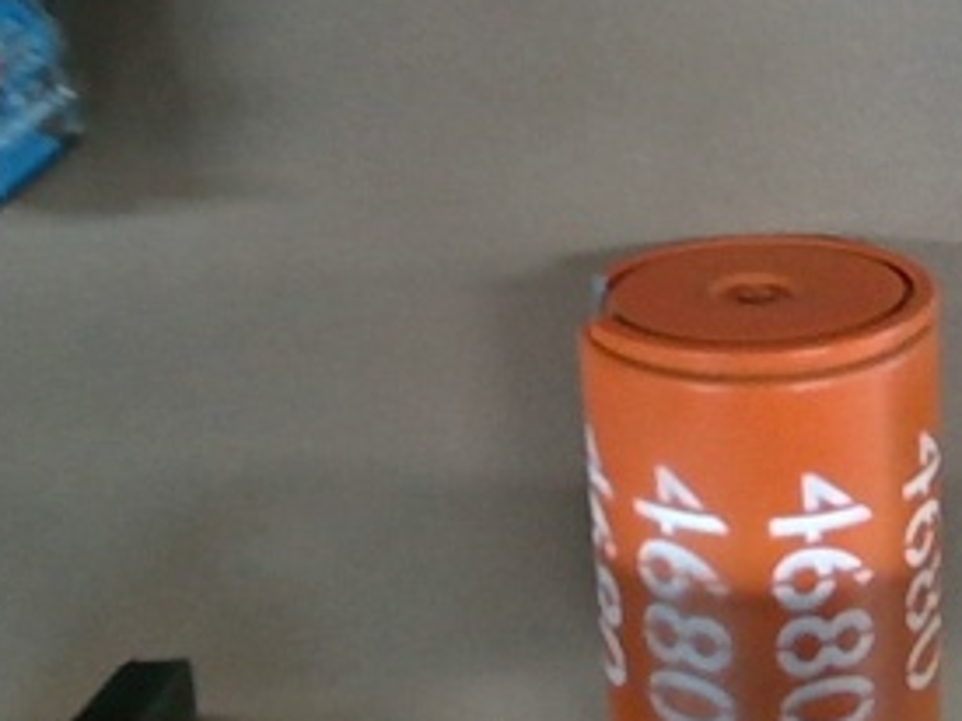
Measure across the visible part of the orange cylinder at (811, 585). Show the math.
Physical size ≈ 4.3 cm
Edge pixels: (597, 590), (943, 582)
Apparent size = sqrt((943 - 597)^2 + (590 - 582)^2) = 346 px
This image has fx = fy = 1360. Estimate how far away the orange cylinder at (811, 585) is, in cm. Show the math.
Depth = focal length * physical size / apparent size = 1360 * 4.3 / 346 = 16.9 cm
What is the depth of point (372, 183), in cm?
19.1
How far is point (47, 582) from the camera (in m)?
0.207
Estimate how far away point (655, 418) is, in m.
0.155
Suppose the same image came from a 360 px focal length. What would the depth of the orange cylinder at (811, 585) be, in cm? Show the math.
Depth = focal length * physical size / apparent size = 360 * 4.3 / 346 = 4.5 cm
